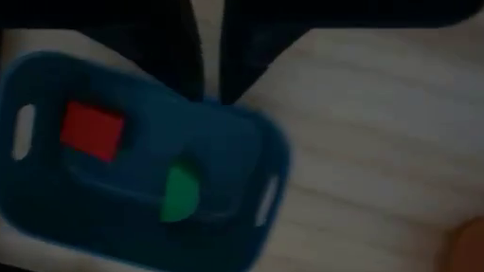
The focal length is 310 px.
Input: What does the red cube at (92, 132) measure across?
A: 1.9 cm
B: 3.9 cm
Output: B
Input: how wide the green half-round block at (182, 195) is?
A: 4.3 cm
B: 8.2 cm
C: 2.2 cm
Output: C
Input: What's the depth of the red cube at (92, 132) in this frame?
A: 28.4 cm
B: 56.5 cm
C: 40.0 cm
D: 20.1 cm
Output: D
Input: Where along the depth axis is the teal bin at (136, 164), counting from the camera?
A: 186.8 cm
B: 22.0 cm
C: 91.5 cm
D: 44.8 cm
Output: B
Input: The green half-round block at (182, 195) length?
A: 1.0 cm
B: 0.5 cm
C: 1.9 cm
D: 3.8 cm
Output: D
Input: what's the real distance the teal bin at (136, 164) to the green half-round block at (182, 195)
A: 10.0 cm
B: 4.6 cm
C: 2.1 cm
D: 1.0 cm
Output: B
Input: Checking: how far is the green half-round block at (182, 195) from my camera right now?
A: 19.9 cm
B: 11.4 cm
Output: A
